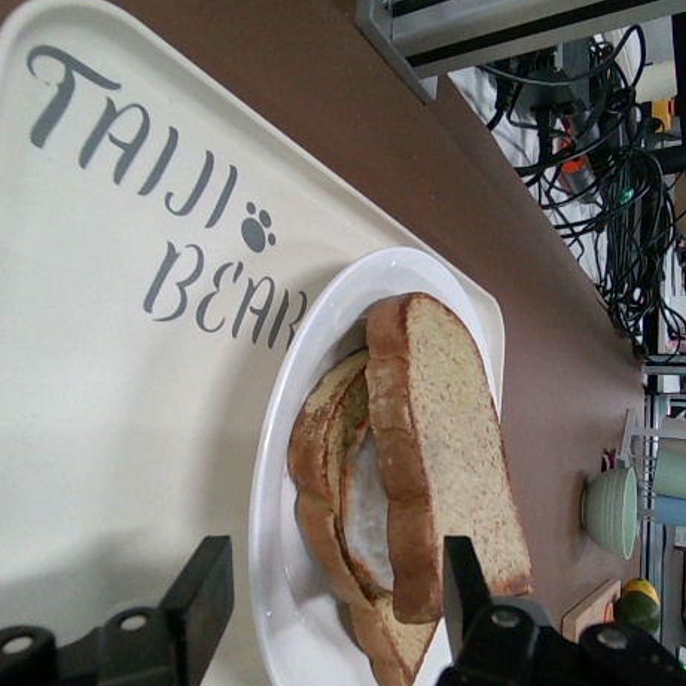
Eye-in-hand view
Along where the gripper points, the separation between its tips and the plate at pixel 311,655 is 0.067 m.
Horizontally, the plate at pixel 311,655 is offset from the gripper to the left.
